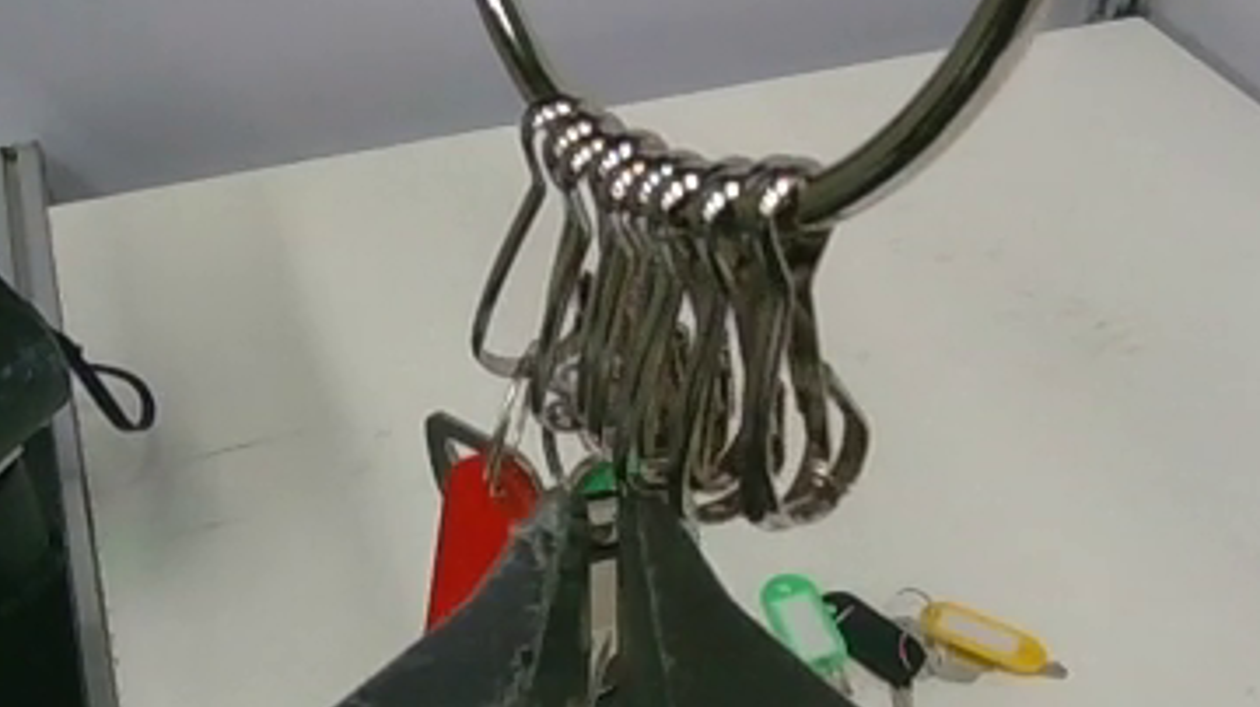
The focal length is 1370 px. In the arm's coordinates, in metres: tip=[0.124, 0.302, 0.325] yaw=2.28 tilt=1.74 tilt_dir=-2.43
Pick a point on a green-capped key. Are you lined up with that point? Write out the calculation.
Green-capped key: at (596, 484)
Where the gripper would land if it went straight down: (604, 521)
Error right in the image ≈ -0.001 m
Error up in the image ≈ 0.002 m
Image right, in the arm's axes = (cos(yaw), sin(yaw)) = (cos(2.28), sin(2.28)) = (-0.651, 0.759)
Image up, in the arm's axes = (-sin(yaw), cos(yaw)) = (-0.759, -0.651)
Move = error right × image right + error up × image up = -0.001 × (-0.651, 0.759) + 0.002 × (-0.759, -0.651) = (-0.001, -0.002) m
Goal = tip + move = (0.124, 0.302) + (-0.001, -0.002) = (0.123, 0.300) m
Distance to move = √((-0.001)² + (-0.002)²) = 0.002 m
Lined up (within 0.02 m)? 0.002 < 0.02, so yes
